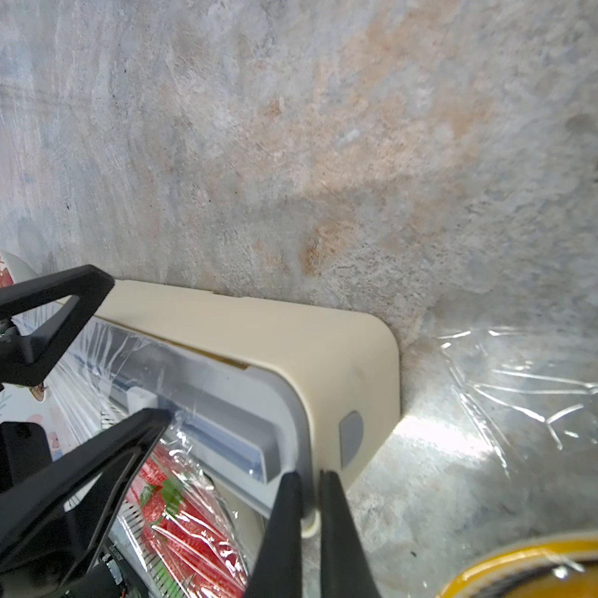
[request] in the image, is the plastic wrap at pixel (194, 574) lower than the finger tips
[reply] yes
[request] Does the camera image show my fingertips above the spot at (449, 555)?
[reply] yes
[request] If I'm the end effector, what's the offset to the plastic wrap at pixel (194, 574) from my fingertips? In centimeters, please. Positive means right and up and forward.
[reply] -9.2, -18.3, +6.9
